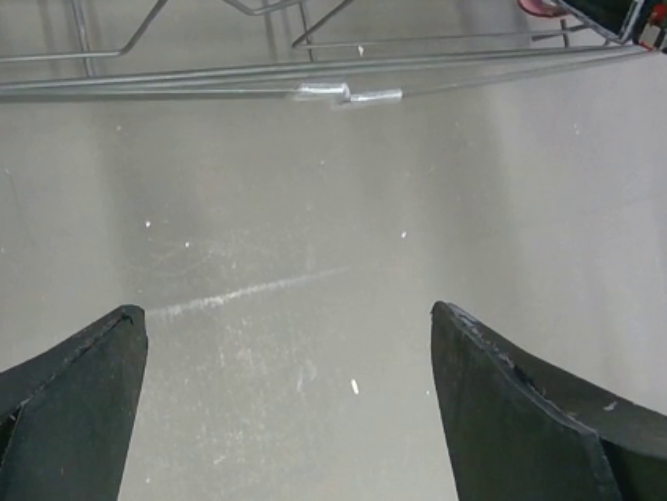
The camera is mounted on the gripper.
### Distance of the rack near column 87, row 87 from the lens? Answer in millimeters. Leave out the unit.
264

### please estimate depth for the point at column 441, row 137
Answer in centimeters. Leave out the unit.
37.3

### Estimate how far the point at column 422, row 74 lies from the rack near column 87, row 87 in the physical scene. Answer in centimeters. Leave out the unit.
19.4

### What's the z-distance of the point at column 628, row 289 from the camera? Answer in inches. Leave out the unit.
18.4

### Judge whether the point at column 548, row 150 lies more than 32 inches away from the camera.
no

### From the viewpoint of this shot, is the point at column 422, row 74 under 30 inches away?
yes

